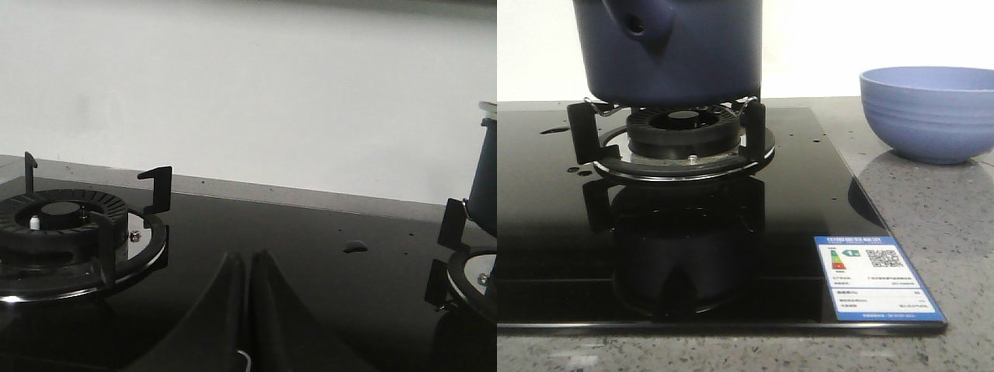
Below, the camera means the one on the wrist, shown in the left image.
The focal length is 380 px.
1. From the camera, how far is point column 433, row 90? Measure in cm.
53.4 centimetres
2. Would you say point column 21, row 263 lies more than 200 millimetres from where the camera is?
yes
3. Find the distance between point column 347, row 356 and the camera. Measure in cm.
6.5 centimetres
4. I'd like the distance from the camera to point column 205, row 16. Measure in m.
0.531 metres
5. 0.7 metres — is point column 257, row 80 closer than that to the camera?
yes
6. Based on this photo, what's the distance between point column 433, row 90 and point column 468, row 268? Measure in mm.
274 millimetres
